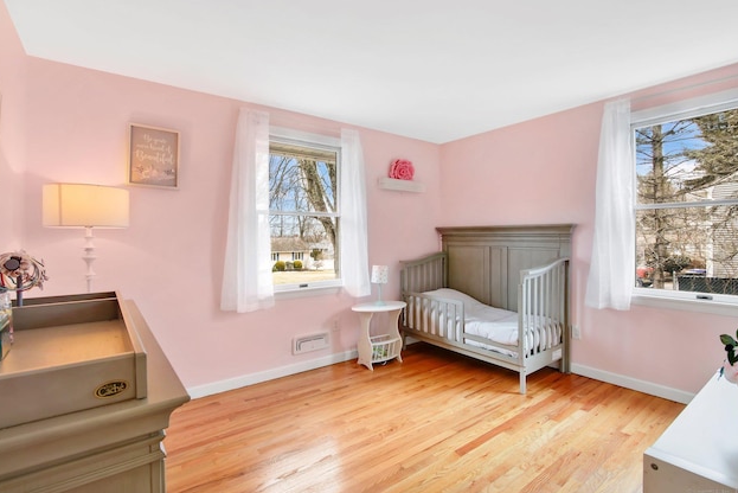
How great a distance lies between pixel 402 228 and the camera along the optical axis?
3.72 metres

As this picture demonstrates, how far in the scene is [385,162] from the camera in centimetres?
359

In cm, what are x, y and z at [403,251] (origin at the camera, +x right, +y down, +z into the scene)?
(36, 5, 373)

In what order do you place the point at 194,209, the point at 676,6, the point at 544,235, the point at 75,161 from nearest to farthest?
the point at 676,6
the point at 75,161
the point at 194,209
the point at 544,235

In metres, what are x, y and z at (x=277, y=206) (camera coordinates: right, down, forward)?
(-0.76, -0.33, 2.99)

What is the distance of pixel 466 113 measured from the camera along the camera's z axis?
120 inches

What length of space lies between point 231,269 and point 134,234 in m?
0.65

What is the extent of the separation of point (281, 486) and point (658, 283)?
2809 millimetres

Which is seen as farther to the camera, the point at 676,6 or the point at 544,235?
the point at 544,235

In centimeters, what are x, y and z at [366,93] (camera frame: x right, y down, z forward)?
(-2, -112, 261)

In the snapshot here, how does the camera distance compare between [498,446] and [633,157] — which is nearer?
[498,446]

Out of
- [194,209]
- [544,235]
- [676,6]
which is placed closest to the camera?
[676,6]

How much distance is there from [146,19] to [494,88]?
84.2 inches

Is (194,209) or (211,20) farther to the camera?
(194,209)

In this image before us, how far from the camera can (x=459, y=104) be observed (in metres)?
2.86

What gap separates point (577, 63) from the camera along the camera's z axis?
7.15 ft

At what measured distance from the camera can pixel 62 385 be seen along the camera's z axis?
0.60 meters

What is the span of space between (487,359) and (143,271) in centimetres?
257

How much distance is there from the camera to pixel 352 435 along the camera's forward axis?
2.09 metres

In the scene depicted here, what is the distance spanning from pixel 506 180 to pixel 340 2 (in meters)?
2.36

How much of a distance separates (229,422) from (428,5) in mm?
2558

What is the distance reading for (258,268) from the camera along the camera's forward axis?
8.98ft

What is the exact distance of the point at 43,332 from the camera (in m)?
1.04
